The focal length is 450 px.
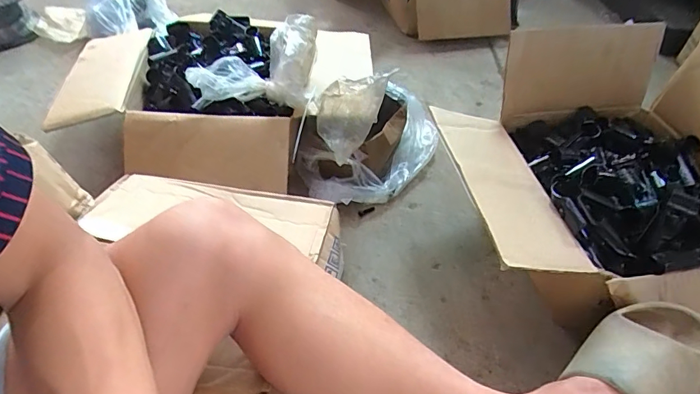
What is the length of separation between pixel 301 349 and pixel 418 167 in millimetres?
496

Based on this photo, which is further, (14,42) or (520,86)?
(14,42)

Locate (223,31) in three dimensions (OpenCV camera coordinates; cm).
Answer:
(-27.8, -36.5, 98.2)

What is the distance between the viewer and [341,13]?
59.83 inches

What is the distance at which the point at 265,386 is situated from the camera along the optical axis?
17.07 inches

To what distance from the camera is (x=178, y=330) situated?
1.286 feet

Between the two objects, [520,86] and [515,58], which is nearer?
[515,58]

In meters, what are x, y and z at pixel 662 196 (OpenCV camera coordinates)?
(0.404, -0.001, 0.578)

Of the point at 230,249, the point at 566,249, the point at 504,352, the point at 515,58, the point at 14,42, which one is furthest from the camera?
the point at 14,42

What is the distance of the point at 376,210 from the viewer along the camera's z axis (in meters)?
0.779

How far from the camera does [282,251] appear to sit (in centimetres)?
44.0

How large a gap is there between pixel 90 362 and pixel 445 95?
0.884 meters

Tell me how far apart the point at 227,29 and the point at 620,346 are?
3.009 ft

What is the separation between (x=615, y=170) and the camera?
626 millimetres

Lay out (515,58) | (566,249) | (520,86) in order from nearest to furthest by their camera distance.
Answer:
(566,249)
(515,58)
(520,86)

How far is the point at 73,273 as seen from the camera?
0.334 m

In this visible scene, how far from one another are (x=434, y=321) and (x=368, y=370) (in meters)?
0.233

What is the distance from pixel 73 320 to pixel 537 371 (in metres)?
0.532

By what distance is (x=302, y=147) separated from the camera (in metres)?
0.776

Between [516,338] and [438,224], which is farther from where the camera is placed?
[438,224]

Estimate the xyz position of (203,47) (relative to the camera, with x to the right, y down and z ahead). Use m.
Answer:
(-0.292, -0.296, 0.888)

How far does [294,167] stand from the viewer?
80.3cm

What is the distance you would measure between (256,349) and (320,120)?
412 millimetres
